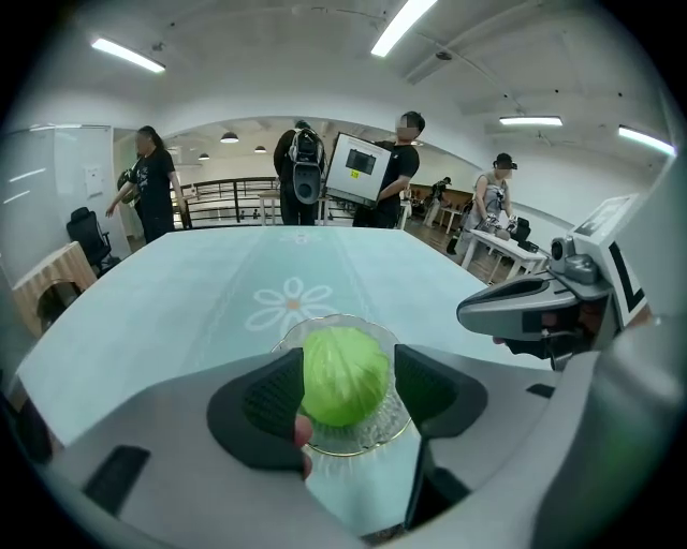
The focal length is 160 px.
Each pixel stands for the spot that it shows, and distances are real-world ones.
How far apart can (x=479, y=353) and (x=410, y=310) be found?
0.456 feet

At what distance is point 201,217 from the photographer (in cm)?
271.0

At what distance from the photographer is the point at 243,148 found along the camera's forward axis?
3128 millimetres

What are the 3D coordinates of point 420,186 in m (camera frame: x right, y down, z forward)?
(2.395, -2.733, 4.510)

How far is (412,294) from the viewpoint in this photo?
325mm

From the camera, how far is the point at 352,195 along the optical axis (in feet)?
3.770

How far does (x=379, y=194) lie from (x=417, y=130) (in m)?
0.724

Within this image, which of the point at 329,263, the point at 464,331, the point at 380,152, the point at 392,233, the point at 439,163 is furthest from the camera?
the point at 439,163

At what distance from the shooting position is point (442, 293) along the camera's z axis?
0.337m

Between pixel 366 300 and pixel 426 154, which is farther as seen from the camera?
pixel 426 154

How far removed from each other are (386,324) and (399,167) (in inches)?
53.43

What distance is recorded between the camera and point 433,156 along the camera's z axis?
3868 millimetres

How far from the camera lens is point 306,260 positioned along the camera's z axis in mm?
410

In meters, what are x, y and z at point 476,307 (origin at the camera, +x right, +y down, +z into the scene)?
(0.113, 0.030, 0.115)

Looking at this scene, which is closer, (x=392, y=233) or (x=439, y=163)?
(x=392, y=233)

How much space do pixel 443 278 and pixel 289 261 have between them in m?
0.411

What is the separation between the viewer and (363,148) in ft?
3.254
